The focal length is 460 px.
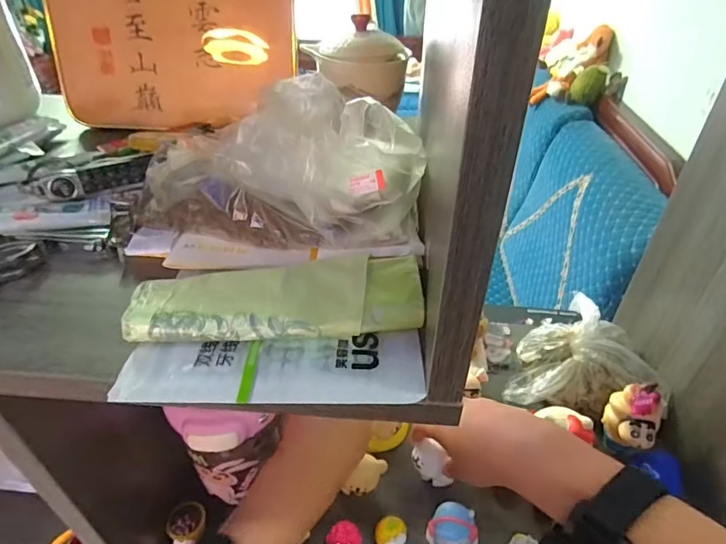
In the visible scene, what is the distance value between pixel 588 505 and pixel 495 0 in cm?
28.0

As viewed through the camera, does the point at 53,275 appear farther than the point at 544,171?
No

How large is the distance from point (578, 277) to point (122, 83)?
3.564ft

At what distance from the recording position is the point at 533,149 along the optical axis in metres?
1.711

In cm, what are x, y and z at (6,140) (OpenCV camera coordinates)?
(-24.1, -8.9, 32.7)

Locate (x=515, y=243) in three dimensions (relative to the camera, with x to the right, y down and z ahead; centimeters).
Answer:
(55.0, -10.2, 164.5)

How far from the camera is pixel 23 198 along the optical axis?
0.305m

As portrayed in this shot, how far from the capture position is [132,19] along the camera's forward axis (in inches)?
15.34

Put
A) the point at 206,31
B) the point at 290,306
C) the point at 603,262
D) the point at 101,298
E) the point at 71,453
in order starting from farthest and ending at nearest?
the point at 603,262, the point at 206,31, the point at 71,453, the point at 101,298, the point at 290,306

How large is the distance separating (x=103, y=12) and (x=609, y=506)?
51.5 centimetres

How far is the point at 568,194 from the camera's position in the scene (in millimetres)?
1327

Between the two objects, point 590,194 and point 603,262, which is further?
point 590,194

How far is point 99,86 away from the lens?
415 mm

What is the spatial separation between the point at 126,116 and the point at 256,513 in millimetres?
349

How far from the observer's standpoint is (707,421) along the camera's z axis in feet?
1.377

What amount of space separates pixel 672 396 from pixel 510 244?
1239mm

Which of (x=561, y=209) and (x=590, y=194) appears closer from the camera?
(x=590, y=194)

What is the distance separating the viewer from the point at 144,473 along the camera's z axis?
1.272 ft

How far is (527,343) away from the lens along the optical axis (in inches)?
22.10

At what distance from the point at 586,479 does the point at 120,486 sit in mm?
345

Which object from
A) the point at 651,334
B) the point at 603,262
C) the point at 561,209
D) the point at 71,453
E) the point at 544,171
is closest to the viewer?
the point at 71,453

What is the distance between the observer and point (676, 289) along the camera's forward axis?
48.3 centimetres

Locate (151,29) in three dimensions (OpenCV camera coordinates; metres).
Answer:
(-0.174, -0.199, 0.393)
